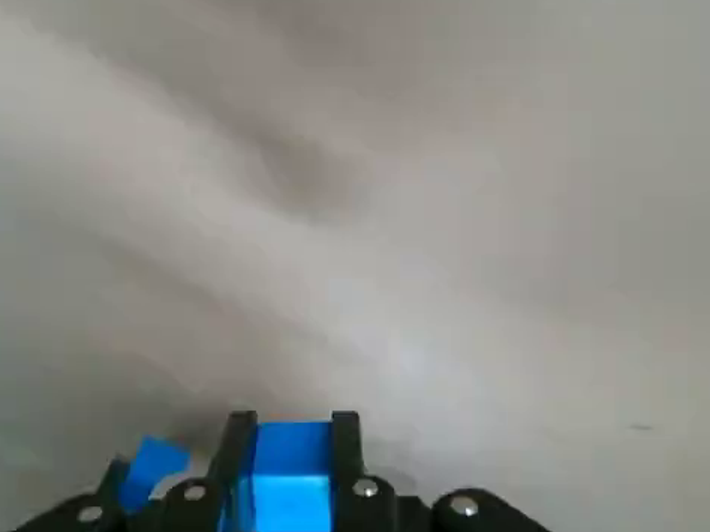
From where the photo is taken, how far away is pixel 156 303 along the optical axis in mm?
241

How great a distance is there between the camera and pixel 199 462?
0.27 meters

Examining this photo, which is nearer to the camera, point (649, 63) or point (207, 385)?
point (649, 63)

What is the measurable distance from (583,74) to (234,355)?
0.18 meters

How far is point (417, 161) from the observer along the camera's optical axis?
0.23 m

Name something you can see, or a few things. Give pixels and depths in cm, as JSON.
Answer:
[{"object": "blue cube", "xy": [294, 489], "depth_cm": 13.3}]

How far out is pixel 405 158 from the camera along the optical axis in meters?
0.23

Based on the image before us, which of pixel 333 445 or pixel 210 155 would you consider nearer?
pixel 333 445

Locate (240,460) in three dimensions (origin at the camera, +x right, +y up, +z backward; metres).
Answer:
(-0.025, -0.042, -0.127)

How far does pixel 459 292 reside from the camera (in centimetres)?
24.8

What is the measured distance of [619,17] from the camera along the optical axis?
209 mm

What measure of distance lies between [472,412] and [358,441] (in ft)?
0.49

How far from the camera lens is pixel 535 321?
0.836ft

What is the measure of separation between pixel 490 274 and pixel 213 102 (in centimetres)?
13.2

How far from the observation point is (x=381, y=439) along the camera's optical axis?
10.68 inches

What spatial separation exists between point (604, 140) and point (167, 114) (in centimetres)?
16.9

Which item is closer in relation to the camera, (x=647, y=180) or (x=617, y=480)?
(x=647, y=180)

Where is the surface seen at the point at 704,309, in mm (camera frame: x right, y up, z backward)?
(149, -18, -254)
